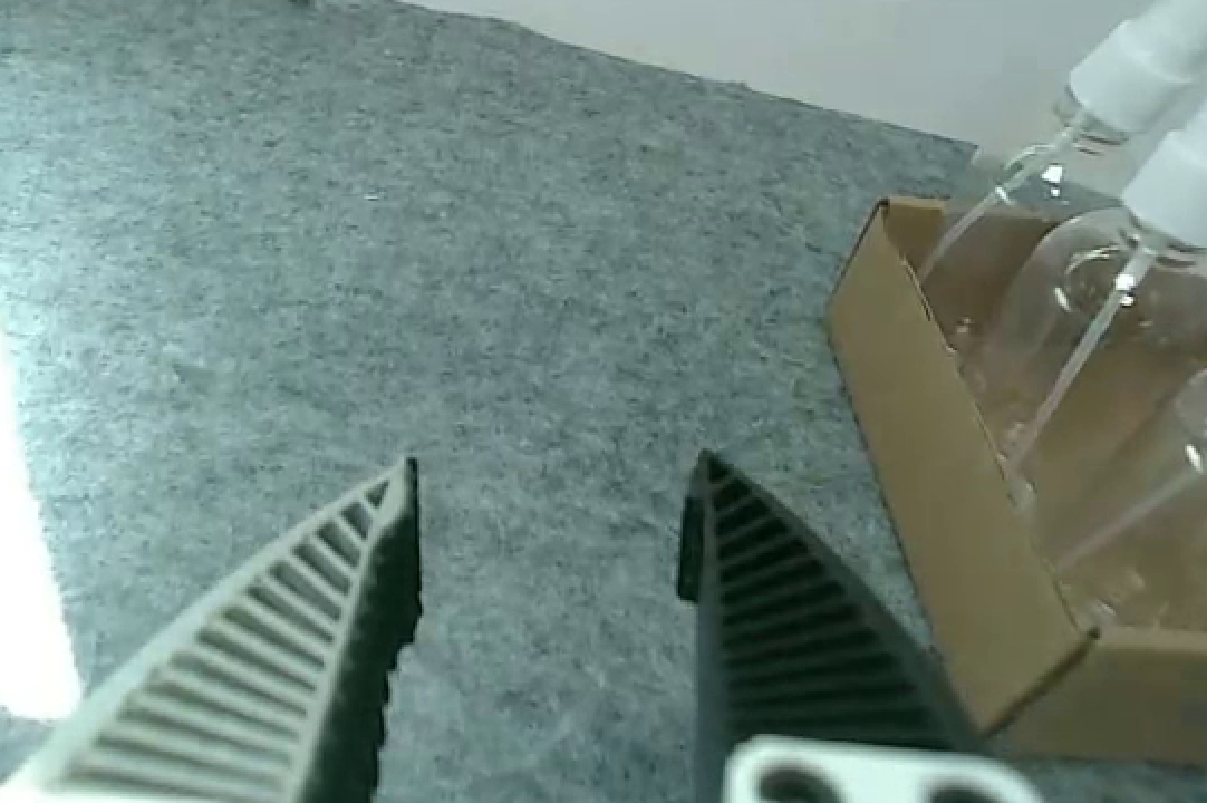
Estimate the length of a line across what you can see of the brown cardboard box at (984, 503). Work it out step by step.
Real size: about 16.2 cm
Edge pixels: (833, 295), (1170, 759)
Apparent size = sqrt((1170 - 833)^2 + (759 - 295)^2) = 573 px
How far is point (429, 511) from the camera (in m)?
0.27
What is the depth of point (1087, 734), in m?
0.23
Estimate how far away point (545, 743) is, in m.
0.23
